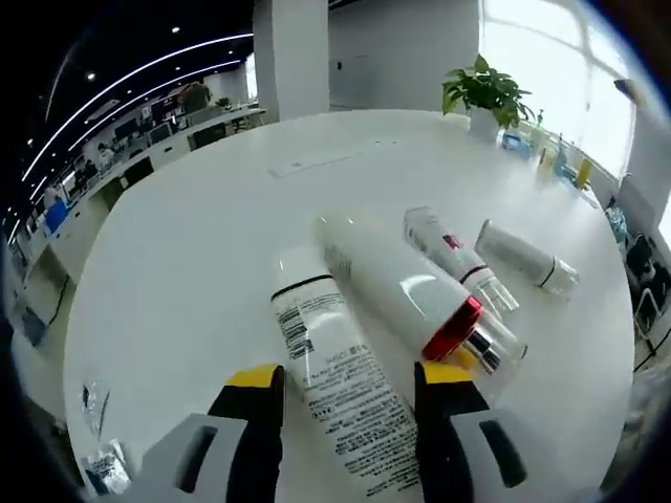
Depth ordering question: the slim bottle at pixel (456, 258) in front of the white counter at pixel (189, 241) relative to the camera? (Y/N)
Y
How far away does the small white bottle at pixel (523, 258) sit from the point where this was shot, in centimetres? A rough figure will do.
approx. 15 cm
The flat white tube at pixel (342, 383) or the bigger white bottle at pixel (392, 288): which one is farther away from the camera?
the bigger white bottle
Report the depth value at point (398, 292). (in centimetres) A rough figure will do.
approx. 12 cm
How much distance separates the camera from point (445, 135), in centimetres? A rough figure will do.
approx. 55 cm
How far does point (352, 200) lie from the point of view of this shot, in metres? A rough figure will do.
approx. 0.25 m
